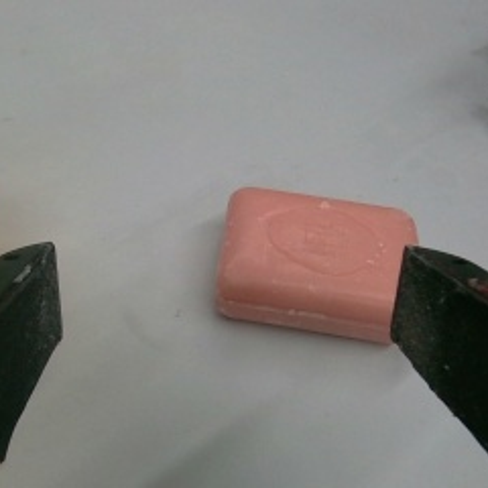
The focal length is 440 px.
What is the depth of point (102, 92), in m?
0.264
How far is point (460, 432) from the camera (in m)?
0.154
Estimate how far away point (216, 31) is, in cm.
31.2
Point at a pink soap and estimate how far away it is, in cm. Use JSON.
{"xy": [316, 259], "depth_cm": 16.2}
